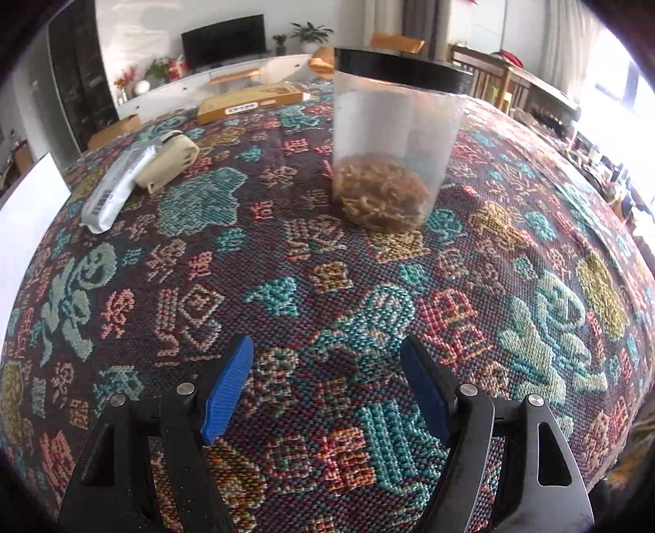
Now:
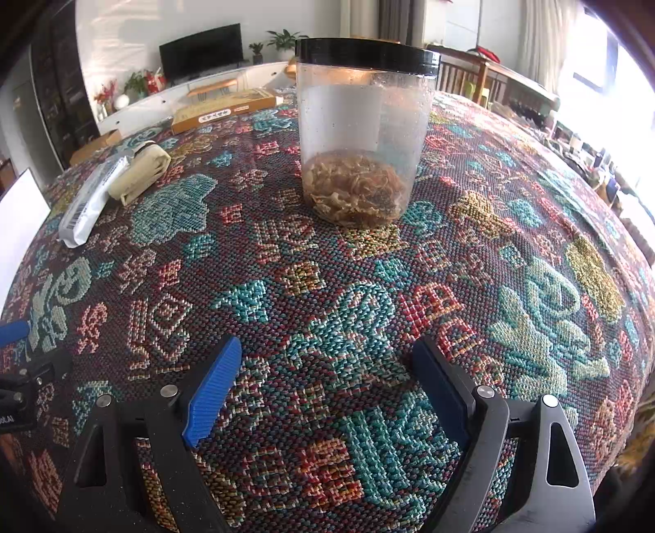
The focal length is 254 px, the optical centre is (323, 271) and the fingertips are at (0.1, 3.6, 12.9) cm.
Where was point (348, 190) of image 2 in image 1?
[376, 195]
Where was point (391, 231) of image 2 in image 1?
[414, 237]
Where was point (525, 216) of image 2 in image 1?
[540, 229]
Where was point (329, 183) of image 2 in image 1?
[358, 186]
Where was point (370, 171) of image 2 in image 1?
[397, 178]
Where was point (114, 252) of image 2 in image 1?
[140, 240]
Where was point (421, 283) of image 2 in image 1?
[439, 288]
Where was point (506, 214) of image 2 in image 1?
[522, 226]
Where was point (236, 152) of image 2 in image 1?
[264, 147]
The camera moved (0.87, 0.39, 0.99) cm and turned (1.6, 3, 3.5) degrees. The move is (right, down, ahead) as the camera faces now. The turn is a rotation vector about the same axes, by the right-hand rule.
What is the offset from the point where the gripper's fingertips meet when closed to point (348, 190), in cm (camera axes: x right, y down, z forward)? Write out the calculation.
Same point in image 1: (376, 195)
Lens distortion: too large to triangulate
Depth ≈ 15.2 cm
Right of the camera ≈ 1.5 cm
Down from the camera ≈ -5.0 cm
Offset = (right, down, depth) - fingertips = (1.5, -5.0, 15.2) - (0.1, 3.6, 12.9) = (1.4, -8.6, 2.3) cm
Between the fingers? no
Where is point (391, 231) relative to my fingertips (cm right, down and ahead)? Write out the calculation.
Same point in image 1: (414, 237)
Lens distortion: small
Corrected for the turn = (414, 237) rotated by (-1.6, -3, -3.5) degrees = (397, 240)
Shift in y = 240 - 231 = 9 px, too small to triangulate
Depth ≈ 16.8 cm
Right of the camera = (x - centre x) × depth / focal length = (391 - 323) × 16.8 / 254 = 4.5 cm
Down from the camera = (y - centre y) × depth / focal length = (231 - 271) × 16.8 / 254 = -2.6 cm
Offset = (right, down, depth) - fingertips = (4.5, -2.6, 16.8) - (0.1, 3.6, 12.9) = (4.4, -6.2, 3.9) cm
Between the fingers? no
